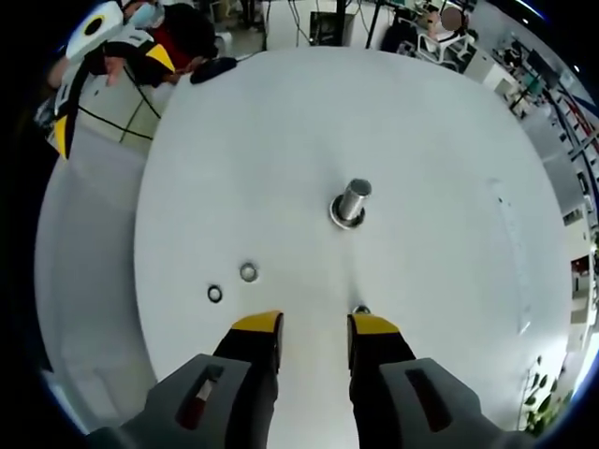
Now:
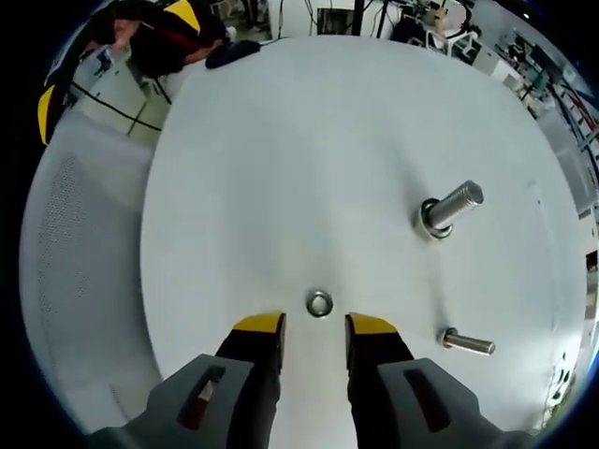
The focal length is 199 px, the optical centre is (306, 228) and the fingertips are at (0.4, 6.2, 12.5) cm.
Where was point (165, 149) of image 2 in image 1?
[155, 157]
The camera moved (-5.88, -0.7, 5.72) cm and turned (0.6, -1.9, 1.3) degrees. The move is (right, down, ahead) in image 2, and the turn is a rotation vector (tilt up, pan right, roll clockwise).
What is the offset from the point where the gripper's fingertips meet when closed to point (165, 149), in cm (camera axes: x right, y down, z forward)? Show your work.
In image 1: (155, 157)
Lens distortion: too large to triangulate
Estimated depth ≈ 18.9 cm
Right of the camera ≈ -17.8 cm
Down from the camera ≈ -10.0 cm
Offset = (right, down, depth) − fingertips = (-17.8, -10.0, 18.9) − (0.4, 6.2, 12.5) = (-18.2, -16.2, 6.4) cm
Between the fingers? no
